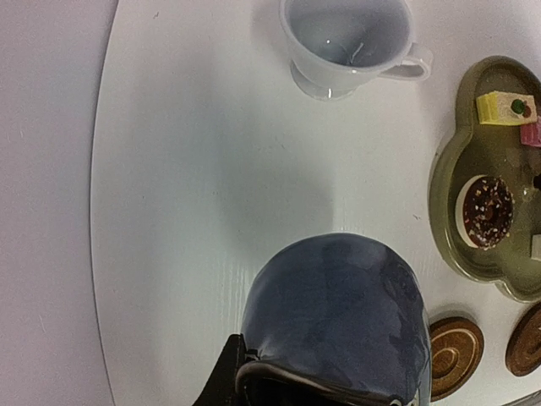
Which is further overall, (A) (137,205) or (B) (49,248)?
(A) (137,205)

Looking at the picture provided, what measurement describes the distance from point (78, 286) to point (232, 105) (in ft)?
0.764

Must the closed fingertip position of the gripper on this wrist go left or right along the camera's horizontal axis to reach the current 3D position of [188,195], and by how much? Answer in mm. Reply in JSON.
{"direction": "left", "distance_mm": 66}

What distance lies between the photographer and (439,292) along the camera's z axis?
9.47 inches

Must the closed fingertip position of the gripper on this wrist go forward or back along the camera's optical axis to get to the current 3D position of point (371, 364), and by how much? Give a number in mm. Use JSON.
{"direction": "back", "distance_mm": 25}

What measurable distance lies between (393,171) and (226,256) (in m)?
0.168

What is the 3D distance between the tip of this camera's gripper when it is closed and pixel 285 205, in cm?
16.2

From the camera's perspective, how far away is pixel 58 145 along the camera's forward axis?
0.696 feet

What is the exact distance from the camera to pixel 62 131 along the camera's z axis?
8.46 inches

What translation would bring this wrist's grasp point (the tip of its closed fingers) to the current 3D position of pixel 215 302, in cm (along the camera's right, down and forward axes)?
(-4.4, 4.3, 16.1)

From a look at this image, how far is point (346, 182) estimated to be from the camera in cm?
24.3

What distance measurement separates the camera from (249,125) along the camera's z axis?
24.7 centimetres

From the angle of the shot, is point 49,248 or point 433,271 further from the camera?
point 433,271

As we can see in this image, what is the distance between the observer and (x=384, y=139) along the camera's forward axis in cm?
24.0

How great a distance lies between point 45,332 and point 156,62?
0.898ft

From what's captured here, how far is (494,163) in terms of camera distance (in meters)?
0.229

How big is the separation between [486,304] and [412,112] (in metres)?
0.224

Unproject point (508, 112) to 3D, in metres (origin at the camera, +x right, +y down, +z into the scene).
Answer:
(0.231, -0.080, 0.194)

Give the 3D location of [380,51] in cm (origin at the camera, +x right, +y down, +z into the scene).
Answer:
(8.1, -10.1, 17.0)

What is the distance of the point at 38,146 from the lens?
186 millimetres

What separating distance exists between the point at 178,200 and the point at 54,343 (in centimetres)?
18.4

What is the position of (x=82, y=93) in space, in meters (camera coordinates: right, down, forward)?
(-0.179, -0.104, 0.236)

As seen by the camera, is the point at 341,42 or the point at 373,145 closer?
the point at 341,42

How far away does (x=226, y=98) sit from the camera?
0.247m

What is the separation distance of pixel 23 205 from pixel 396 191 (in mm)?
315
